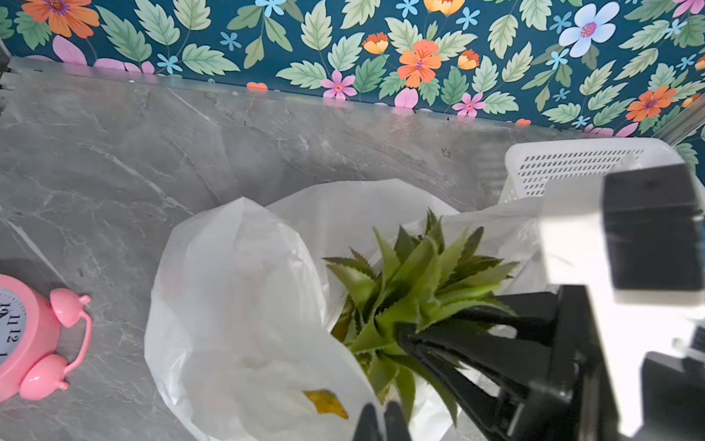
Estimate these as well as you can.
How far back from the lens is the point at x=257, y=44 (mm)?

The depth is 555 millimetres.

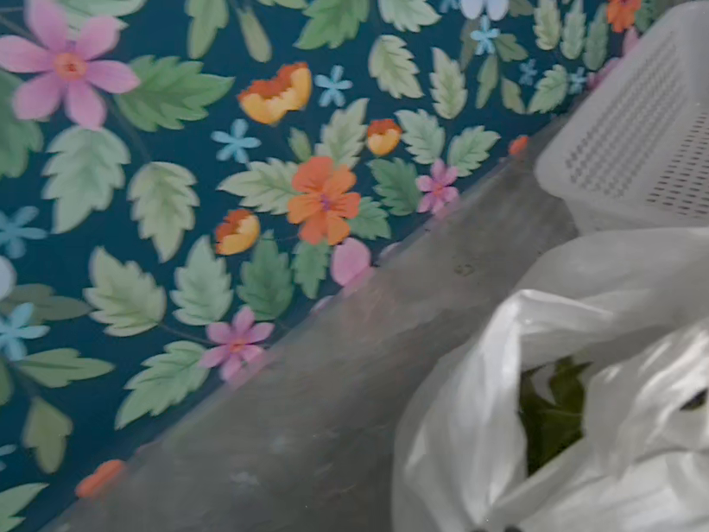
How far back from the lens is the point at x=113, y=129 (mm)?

The depth is 442 millimetres.

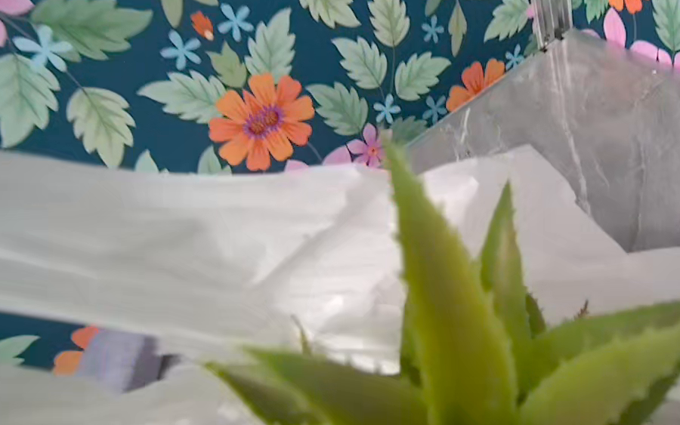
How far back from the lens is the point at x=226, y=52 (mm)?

The depth is 529 millimetres.

